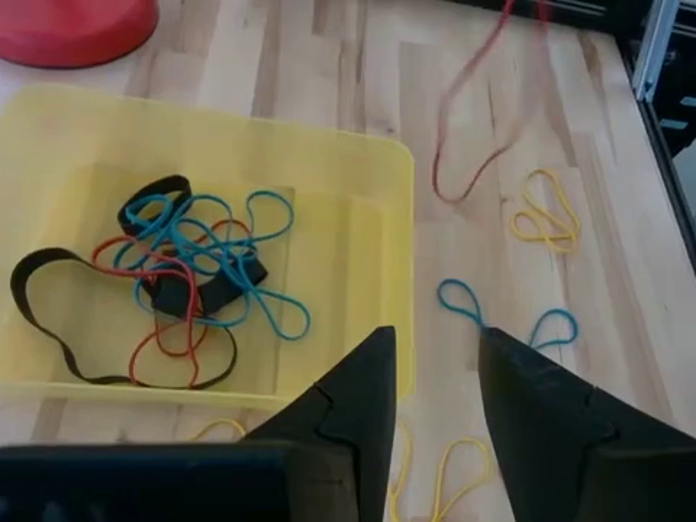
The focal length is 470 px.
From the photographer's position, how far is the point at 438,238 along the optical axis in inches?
14.83

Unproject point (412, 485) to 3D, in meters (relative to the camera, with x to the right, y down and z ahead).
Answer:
(0.041, 0.141, 0.291)

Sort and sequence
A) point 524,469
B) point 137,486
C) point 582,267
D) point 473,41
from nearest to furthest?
1. point 137,486
2. point 524,469
3. point 582,267
4. point 473,41

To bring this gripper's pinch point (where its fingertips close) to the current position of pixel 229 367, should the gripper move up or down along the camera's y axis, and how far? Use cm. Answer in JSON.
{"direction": "down", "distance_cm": 4.7}

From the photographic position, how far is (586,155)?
44.5cm

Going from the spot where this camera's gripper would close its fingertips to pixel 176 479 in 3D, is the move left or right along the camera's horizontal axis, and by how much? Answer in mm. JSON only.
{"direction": "left", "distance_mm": 34}

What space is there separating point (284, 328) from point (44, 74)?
28.6 centimetres

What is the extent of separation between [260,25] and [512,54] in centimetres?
26.6

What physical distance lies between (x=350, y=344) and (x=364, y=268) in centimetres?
6.0

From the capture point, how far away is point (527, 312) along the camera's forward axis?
0.356 meters

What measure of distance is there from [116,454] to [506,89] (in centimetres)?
50.9

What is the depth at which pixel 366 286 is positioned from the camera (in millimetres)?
349

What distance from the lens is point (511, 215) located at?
0.398m

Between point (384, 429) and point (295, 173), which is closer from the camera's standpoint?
point (384, 429)

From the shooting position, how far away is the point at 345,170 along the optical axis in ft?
1.177

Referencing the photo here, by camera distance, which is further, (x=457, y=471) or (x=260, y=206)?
(x=260, y=206)

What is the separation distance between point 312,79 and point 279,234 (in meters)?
0.169

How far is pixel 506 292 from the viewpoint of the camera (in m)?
0.363

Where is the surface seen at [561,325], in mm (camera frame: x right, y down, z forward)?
(169, 51, 355)

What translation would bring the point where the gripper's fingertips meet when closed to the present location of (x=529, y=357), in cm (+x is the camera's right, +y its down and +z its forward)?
(1.2, -0.2, -2.3)

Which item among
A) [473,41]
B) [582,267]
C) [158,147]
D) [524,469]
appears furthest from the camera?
[473,41]

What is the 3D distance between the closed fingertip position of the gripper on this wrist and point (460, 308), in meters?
0.252

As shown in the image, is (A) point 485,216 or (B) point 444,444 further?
(A) point 485,216

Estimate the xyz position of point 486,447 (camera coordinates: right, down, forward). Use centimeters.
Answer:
(9.3, 12.5, 30.6)

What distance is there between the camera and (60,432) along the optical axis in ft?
0.929

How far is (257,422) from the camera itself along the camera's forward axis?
29.8 centimetres

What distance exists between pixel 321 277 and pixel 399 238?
0.064m
